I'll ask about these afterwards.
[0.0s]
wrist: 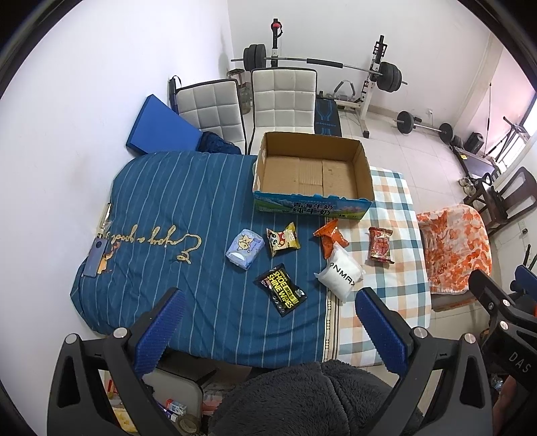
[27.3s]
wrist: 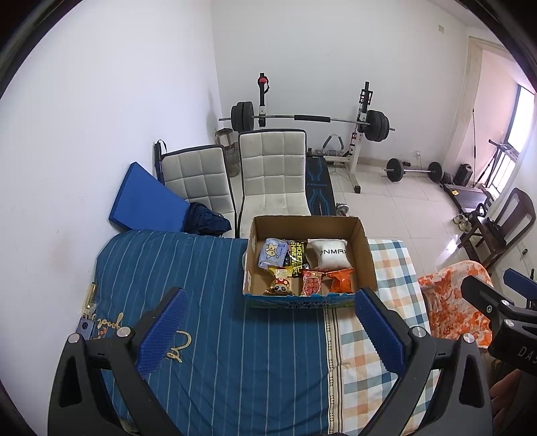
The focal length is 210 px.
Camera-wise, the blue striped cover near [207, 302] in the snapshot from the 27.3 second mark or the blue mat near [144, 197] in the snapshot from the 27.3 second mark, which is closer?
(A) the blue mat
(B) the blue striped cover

(B) the blue striped cover

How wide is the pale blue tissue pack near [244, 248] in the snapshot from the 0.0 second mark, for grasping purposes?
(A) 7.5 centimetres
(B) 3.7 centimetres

(A) 7.5 centimetres

